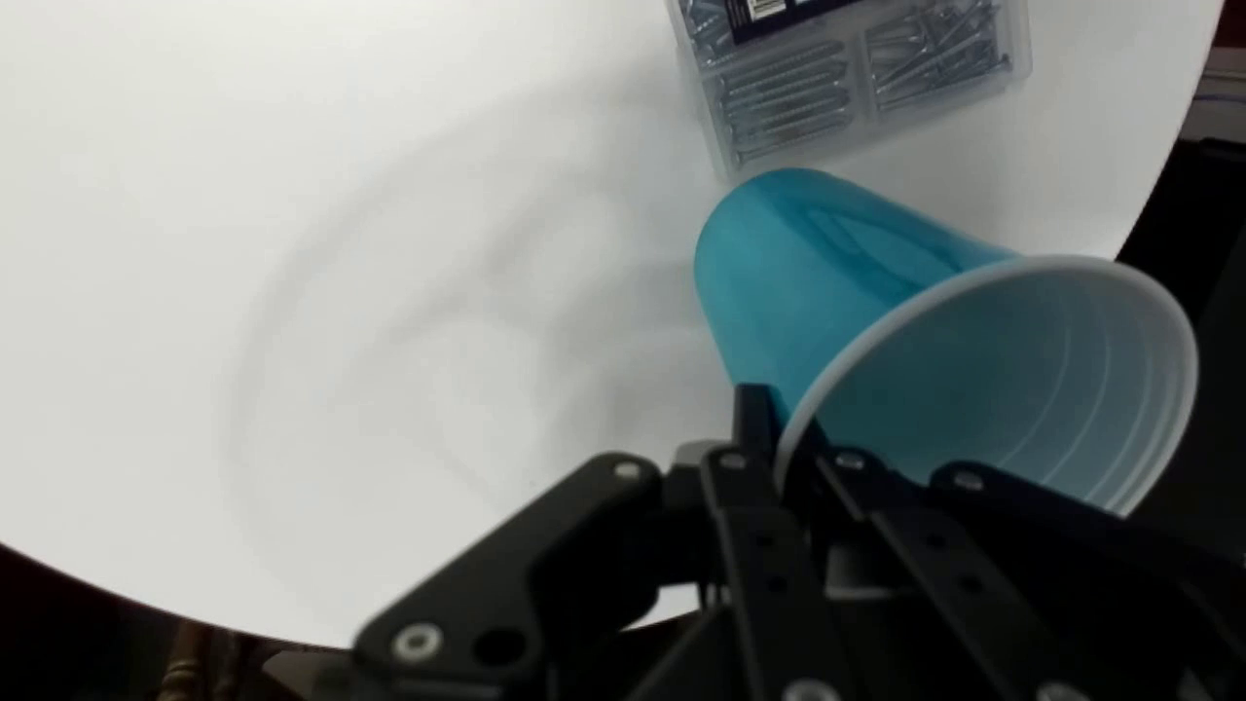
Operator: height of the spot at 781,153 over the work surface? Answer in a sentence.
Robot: It's 0.0 cm up.
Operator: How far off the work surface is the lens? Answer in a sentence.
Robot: It's 28.1 cm up.
